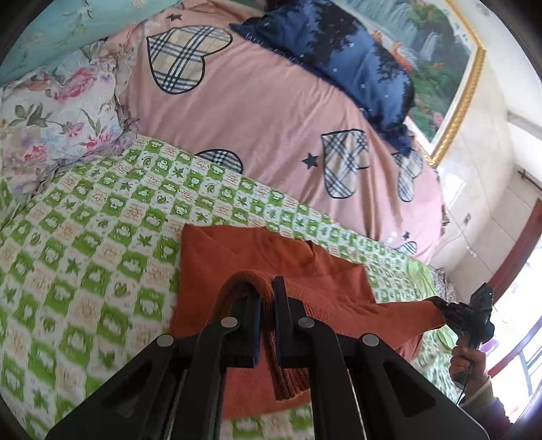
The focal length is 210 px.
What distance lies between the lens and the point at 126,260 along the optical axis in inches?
9.77

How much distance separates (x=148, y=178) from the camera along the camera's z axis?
1.227 ft

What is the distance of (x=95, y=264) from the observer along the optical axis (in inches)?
8.27

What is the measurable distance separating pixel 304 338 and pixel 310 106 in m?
0.49

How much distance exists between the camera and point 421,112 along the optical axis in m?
0.62

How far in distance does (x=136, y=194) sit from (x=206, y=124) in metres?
0.23

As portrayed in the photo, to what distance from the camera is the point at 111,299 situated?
0.642 feet

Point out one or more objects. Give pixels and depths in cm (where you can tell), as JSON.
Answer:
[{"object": "green-and-white checked quilt", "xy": [85, 237]}, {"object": "gold-framed landscape painting", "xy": [423, 61]}, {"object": "rust-orange knitted sweater", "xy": [217, 261], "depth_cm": 31.2}]

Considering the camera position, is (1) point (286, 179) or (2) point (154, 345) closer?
(2) point (154, 345)

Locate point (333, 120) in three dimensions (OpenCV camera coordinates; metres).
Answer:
(0.167, -0.268, 0.455)

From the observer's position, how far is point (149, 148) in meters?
0.40

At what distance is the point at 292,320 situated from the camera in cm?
8.3

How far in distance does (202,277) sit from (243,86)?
411mm

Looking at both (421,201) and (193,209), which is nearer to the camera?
(193,209)

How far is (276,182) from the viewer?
0.54 meters

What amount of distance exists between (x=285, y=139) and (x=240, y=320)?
0.46 metres

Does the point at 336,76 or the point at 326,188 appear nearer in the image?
the point at 336,76

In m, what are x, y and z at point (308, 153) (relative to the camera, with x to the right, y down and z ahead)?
(0.104, -0.187, 0.500)
